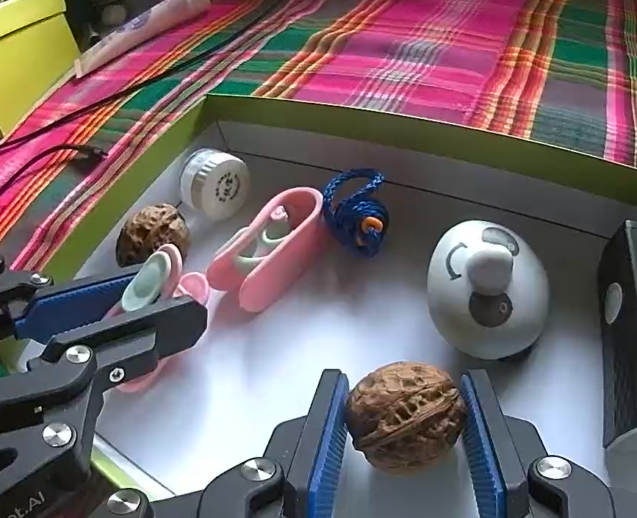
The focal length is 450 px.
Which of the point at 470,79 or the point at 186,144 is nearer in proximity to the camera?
the point at 186,144

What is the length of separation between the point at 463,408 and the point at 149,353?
8.7 cm

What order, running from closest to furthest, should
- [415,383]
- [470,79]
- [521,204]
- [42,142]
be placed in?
[415,383]
[521,204]
[470,79]
[42,142]

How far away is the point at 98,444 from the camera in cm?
13.6

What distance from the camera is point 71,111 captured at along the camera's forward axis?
322 mm

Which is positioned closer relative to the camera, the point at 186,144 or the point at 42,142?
the point at 186,144

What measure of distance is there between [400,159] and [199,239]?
89 mm

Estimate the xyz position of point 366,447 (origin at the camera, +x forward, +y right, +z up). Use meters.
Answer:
(0.104, 0.011, -0.046)

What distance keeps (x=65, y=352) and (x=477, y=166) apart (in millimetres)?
146

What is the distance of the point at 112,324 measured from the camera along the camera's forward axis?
0.121 meters

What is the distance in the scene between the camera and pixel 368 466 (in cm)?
11.7

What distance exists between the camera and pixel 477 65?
0.234 metres

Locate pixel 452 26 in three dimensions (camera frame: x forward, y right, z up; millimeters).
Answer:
(274, 87, 162)

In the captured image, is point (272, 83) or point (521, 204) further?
point (272, 83)

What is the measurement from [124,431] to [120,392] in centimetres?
1.5

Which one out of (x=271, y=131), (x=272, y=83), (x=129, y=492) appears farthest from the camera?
(x=272, y=83)

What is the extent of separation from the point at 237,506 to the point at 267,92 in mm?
232

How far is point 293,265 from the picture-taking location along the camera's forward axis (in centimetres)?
15.8

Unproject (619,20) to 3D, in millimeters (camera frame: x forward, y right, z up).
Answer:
(261, 226, 194)

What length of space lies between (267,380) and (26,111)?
1.342 ft

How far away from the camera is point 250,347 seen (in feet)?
0.493

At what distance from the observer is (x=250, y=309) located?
154mm

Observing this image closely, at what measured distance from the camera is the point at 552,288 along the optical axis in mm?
136
